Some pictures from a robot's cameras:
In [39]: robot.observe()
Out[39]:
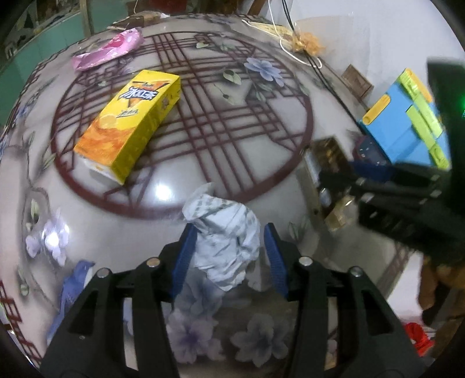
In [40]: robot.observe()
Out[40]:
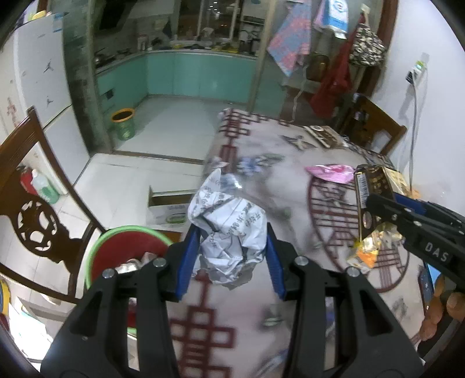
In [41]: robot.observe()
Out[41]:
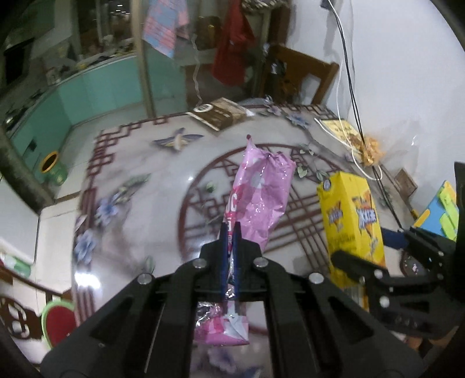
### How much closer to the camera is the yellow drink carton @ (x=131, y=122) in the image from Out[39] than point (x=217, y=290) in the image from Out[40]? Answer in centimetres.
10.4 centimetres

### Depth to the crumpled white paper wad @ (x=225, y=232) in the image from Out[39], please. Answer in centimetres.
About 11.3 centimetres

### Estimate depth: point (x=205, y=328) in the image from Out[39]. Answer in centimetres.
About 11.6 centimetres

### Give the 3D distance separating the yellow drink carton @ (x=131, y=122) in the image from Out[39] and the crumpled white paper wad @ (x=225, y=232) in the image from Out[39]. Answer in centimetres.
About 12.7 centimetres

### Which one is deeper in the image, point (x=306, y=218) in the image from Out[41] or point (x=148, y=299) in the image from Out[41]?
Point (x=306, y=218) in the image from Out[41]

